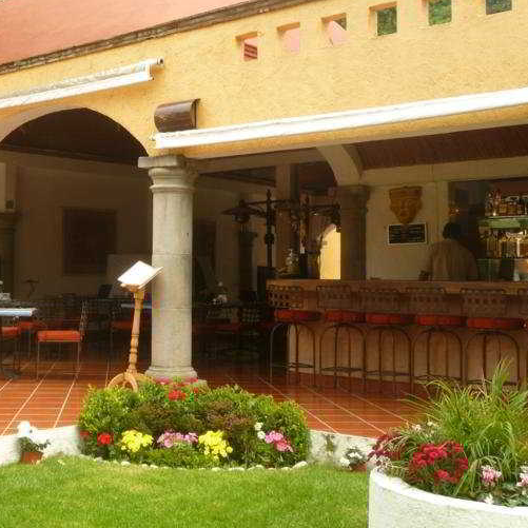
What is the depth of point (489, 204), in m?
10.72
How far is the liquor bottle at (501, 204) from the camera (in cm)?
1054.7
